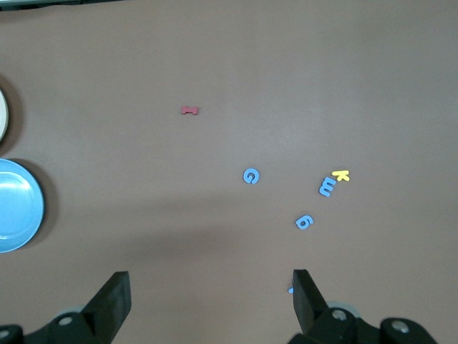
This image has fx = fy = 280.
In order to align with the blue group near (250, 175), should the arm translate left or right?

right

